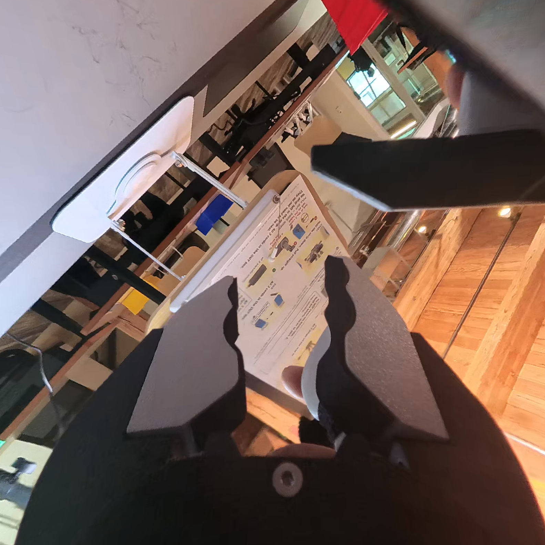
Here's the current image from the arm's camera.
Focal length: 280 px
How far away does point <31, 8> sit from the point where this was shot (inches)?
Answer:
5.5in.
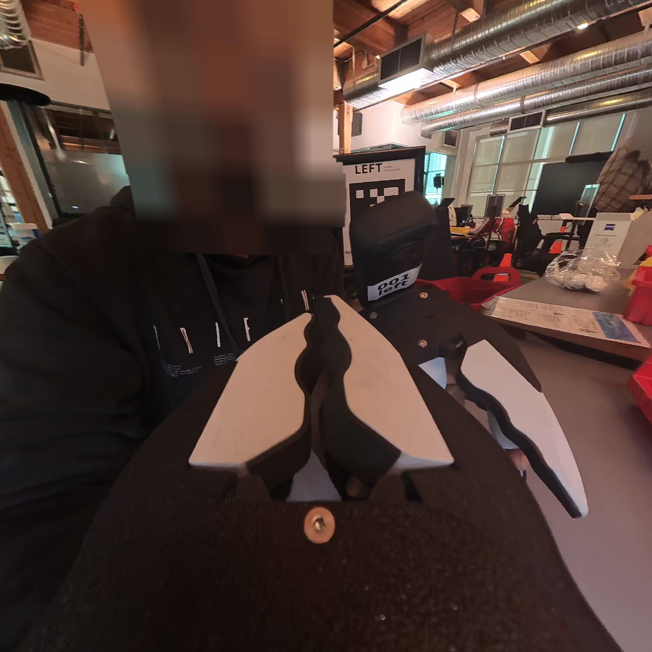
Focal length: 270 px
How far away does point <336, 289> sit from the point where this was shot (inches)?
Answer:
18.8in.
